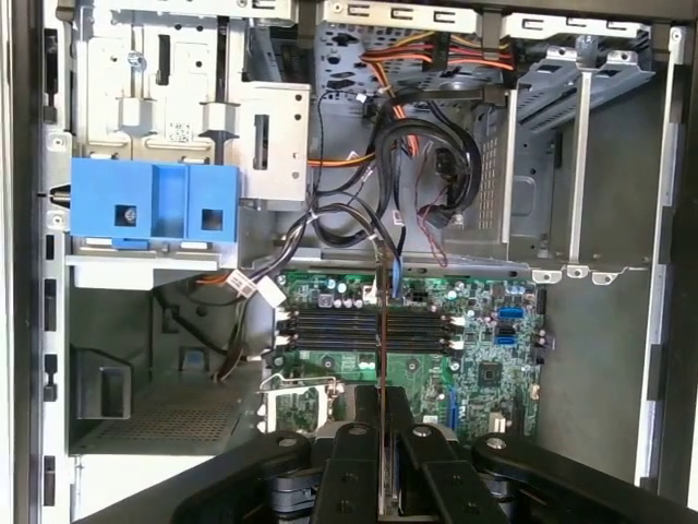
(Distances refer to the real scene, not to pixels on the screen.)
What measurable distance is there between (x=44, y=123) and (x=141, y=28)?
68mm

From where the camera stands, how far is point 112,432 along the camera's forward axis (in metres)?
0.26

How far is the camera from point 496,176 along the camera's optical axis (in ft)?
0.87

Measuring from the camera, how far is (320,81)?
1.075ft

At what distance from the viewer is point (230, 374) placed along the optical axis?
37.2 centimetres

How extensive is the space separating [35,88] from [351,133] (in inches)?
9.19

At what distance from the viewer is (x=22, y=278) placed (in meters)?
0.21

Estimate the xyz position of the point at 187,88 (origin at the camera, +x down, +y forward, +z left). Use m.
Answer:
(-0.092, 0.221, 0.084)

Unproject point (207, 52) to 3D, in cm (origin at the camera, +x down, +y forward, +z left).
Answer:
(-11.0, 22.0, 7.3)

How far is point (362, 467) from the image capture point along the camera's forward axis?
9.6 centimetres

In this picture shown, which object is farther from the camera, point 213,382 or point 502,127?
point 213,382

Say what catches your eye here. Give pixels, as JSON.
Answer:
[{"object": "ram", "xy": [382, 329]}]

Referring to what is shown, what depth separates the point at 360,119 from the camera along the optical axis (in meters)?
0.38

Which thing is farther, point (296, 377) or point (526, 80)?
point (296, 377)

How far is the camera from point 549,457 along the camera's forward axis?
10.3cm

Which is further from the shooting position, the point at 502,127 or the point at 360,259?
the point at 360,259

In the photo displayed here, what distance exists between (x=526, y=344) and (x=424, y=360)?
0.308 feet

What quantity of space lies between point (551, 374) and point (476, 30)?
0.29m
